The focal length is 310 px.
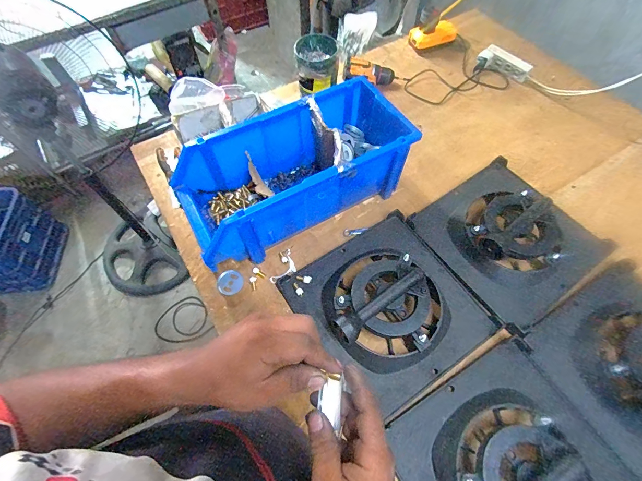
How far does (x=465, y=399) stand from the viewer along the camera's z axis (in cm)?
51.2

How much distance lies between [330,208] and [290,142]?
0.170 meters

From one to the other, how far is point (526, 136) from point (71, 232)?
1930 mm

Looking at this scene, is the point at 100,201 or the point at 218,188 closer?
the point at 218,188

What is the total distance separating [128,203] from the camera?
67.03 inches

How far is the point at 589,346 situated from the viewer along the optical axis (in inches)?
21.08

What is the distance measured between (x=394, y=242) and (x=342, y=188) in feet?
0.521

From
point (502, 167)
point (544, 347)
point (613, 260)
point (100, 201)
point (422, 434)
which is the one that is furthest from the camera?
point (100, 201)

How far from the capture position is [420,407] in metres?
0.510

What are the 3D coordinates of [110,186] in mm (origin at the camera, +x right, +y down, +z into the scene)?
(-1124, -289, 1670)

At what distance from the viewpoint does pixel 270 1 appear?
6.648 ft

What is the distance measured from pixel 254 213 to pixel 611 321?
0.649 meters

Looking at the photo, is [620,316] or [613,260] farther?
[613,260]

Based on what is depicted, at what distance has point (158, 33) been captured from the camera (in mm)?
1446

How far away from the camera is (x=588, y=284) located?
0.599m

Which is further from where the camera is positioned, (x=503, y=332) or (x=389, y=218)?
(x=389, y=218)

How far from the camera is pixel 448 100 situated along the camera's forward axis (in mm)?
875

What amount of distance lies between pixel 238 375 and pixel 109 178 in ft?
6.069

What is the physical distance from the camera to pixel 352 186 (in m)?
0.627

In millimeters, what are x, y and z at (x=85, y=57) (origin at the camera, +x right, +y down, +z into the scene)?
(-1131, -880, 1502)

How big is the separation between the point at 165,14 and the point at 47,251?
3.985 ft

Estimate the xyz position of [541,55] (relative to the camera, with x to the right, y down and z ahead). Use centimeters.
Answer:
(65.9, -55.4, 93.5)

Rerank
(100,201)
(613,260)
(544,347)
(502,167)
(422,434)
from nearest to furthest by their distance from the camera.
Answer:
1. (422,434)
2. (544,347)
3. (613,260)
4. (502,167)
5. (100,201)
